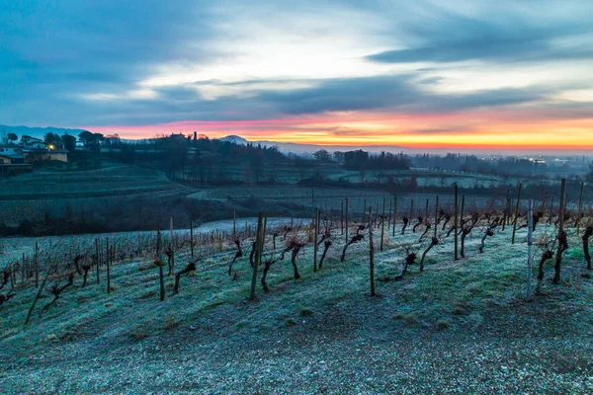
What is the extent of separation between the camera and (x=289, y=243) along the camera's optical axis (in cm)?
1200

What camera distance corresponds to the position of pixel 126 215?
3338cm

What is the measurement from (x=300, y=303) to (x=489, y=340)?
3.16m

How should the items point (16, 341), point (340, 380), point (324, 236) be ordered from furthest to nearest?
point (324, 236)
point (16, 341)
point (340, 380)

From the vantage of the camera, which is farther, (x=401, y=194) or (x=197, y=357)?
(x=401, y=194)

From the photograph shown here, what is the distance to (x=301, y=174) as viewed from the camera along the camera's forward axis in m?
62.1

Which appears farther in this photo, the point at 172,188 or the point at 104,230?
the point at 172,188

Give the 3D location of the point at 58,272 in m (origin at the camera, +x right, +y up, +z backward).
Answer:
(-8.56, -2.69, -14.00)

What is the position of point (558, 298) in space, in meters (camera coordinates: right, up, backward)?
(4.26, -1.64, -6.31)

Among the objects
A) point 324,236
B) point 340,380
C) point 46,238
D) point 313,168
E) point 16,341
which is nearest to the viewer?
point 340,380

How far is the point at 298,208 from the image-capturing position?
39.4m

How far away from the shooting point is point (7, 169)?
50.3 metres

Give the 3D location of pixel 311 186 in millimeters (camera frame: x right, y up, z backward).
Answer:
(2131, 1581, -54094)

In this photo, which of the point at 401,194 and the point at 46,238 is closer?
the point at 46,238

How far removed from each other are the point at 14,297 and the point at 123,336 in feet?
19.3

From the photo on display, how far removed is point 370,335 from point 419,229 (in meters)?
9.71

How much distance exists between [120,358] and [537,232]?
1159 centimetres

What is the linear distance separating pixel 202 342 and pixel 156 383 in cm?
128

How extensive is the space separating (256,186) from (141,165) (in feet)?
78.8

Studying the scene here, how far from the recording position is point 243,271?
10195 millimetres

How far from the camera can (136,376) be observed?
5336 mm

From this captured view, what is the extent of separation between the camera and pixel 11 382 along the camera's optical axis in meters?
5.59

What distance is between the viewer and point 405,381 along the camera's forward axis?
4.65 m
